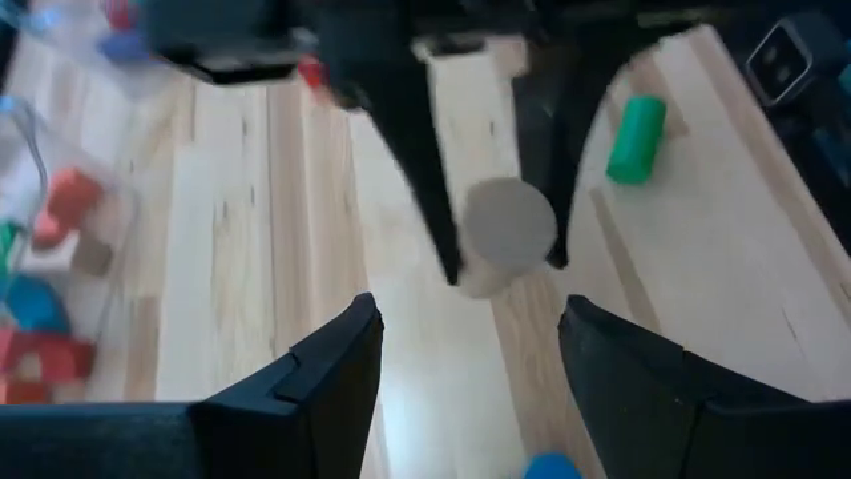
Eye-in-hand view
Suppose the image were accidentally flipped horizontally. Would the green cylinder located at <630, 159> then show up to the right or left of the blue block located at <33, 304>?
Left.
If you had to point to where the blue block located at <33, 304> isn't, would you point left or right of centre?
Right.
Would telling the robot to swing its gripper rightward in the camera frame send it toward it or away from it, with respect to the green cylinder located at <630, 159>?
Toward it.
